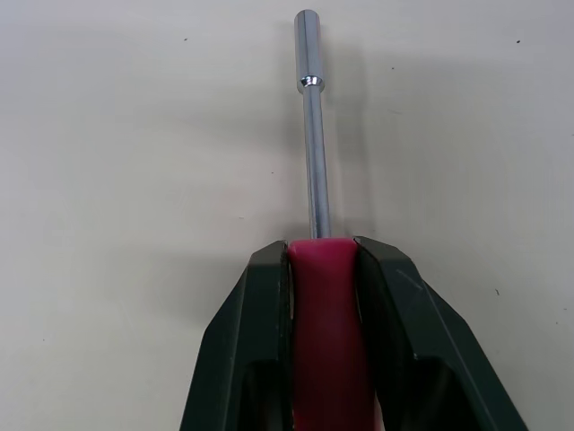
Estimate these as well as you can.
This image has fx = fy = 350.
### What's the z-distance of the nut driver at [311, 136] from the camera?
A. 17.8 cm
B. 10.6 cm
B

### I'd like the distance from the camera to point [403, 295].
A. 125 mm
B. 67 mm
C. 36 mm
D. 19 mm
B

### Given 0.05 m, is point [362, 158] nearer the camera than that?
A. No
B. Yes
A

